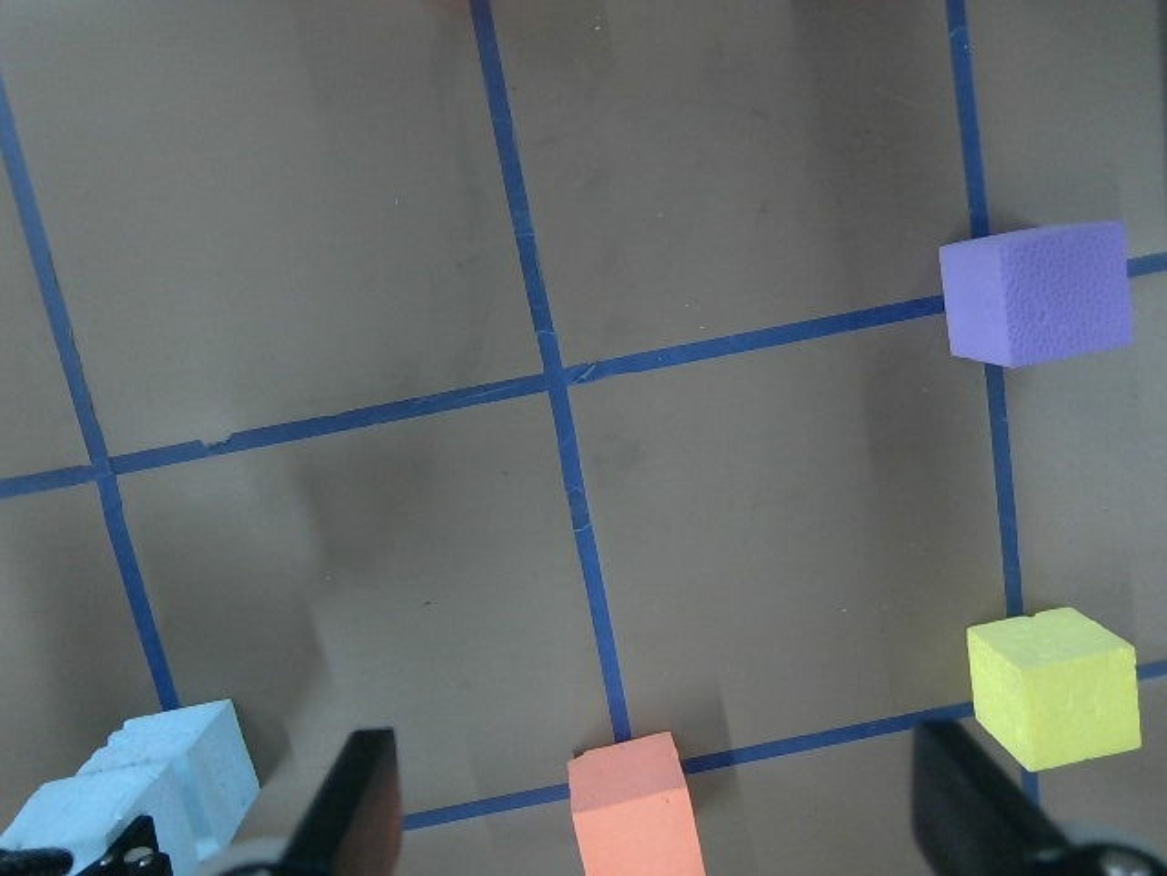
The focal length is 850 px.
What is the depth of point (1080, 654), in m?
0.436
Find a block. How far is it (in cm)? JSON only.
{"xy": [1034, 296], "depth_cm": 39.3}
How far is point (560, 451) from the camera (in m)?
0.459
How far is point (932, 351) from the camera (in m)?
0.460
